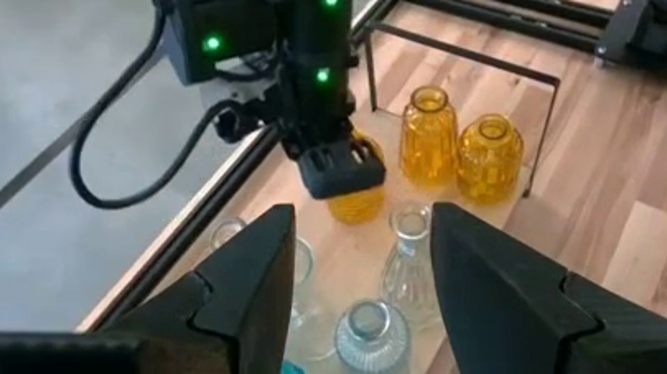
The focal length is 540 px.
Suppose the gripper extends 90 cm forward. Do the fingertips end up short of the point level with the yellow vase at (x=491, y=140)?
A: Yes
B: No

B

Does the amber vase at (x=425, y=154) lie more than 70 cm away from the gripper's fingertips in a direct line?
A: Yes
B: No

B

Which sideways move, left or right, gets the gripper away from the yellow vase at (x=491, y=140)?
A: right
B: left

B

